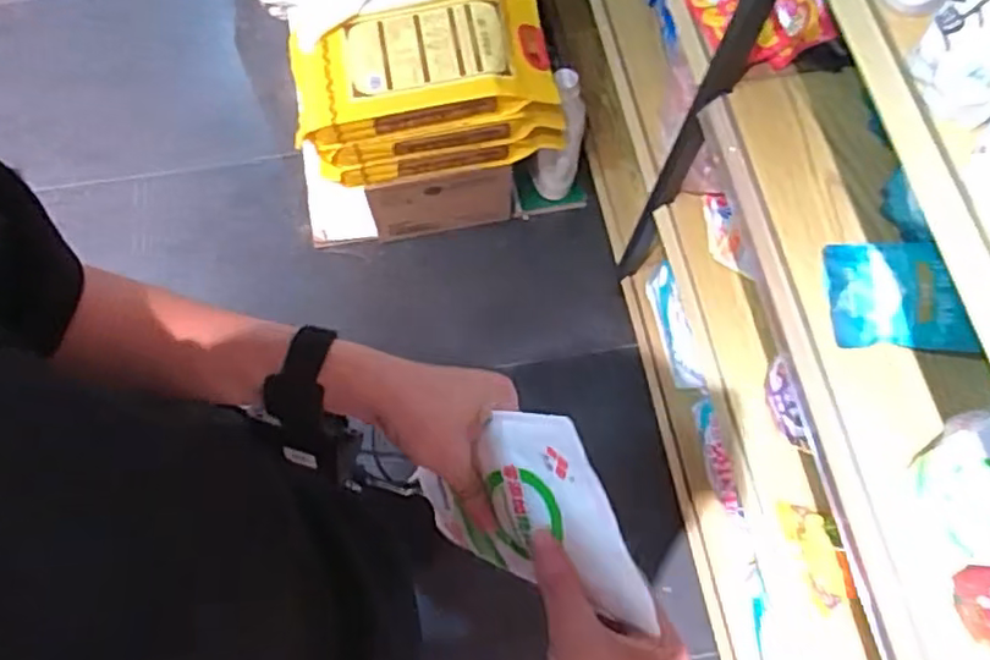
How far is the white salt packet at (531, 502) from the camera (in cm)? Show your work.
Opposite edges: (522, 411), (626, 632)
True size ≈ 15.3 cm
Size in pixels = sqrt((626 - 522)^2 + (632 - 411)^2) = 244 px
Focal length ≈ 740 px
Distance from the camera = focal length * true size / size in pixels = 740 * 15.3 / 244 = 46.4 cm
